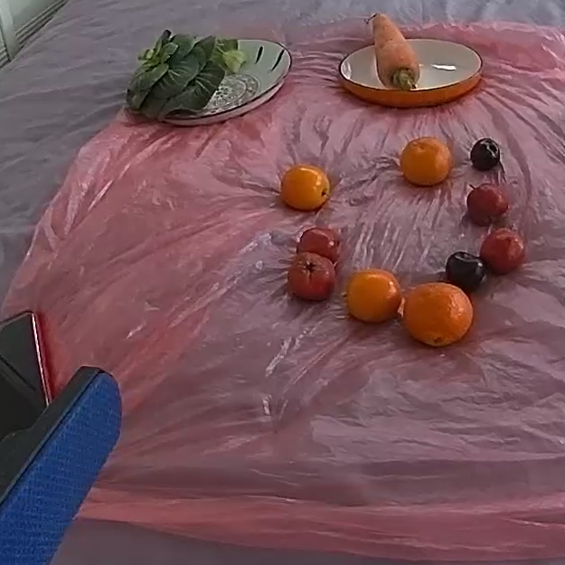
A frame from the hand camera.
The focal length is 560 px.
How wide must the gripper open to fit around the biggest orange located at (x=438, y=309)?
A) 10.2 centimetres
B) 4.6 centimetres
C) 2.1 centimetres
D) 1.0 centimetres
B
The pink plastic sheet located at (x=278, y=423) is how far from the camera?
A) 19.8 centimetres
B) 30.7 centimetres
B
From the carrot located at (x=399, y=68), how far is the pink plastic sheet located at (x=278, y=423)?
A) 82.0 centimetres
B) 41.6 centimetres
B
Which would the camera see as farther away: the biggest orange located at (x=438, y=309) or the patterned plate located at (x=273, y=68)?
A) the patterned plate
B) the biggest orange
A
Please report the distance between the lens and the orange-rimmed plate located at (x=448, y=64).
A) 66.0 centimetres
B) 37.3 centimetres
A
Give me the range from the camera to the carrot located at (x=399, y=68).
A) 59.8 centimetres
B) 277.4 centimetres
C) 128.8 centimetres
A
